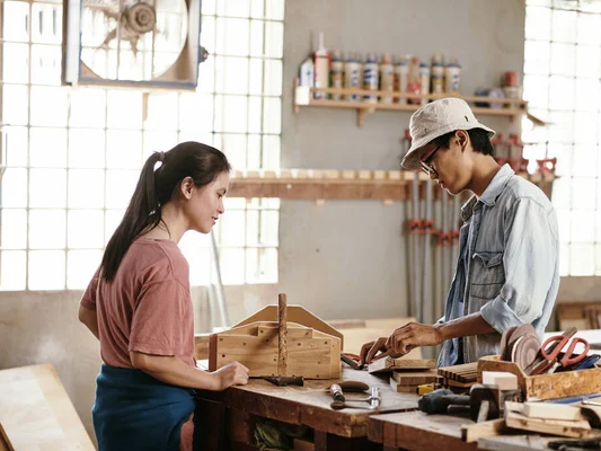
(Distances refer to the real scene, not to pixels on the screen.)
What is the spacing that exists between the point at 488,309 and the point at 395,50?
155 inches

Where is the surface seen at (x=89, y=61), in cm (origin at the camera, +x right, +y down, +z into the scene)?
(-110, -86, 472)

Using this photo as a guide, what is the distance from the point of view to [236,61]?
20.2ft

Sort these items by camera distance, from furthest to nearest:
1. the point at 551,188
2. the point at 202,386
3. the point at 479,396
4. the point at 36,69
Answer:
the point at 551,188 → the point at 36,69 → the point at 202,386 → the point at 479,396

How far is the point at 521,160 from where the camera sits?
6764 millimetres

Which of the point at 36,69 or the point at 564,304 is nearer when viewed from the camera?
the point at 36,69

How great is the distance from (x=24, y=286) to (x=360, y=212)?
2.34 m

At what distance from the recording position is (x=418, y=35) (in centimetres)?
660

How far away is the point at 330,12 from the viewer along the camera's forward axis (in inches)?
248

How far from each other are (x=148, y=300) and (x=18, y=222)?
10.7ft

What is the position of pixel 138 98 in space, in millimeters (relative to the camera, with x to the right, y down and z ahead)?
(-1056, -825, 5877)

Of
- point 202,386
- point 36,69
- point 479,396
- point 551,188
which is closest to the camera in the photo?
point 479,396

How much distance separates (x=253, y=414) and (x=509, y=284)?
93 centimetres

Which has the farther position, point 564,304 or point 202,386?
point 564,304

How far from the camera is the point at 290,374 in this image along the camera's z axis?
9.90ft

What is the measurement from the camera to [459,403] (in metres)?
2.44

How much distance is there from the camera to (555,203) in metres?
7.34

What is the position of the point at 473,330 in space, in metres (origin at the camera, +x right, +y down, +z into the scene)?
(0.57, 0.35, 2.97)

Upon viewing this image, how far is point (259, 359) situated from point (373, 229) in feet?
11.7

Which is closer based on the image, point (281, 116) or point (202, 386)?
point (202, 386)

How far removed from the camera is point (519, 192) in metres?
2.99

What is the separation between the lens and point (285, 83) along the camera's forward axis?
619 centimetres

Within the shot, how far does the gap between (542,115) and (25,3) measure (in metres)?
4.02
